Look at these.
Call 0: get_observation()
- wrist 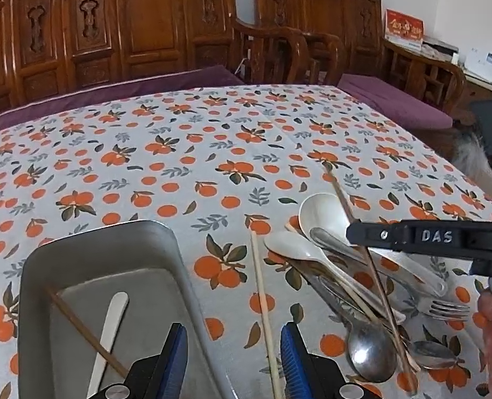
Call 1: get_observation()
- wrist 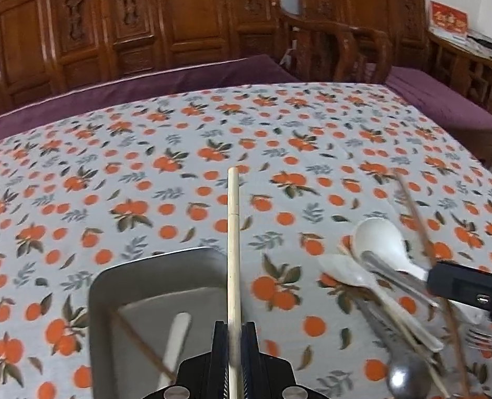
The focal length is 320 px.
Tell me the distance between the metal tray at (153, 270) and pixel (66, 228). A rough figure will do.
18 cm.

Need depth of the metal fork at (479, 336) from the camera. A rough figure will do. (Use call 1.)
25 cm.

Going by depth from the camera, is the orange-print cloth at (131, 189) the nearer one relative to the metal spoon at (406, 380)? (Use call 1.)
No.

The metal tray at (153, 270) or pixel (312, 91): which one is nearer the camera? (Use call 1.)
The metal tray at (153, 270).

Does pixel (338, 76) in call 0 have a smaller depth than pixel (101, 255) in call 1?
No.

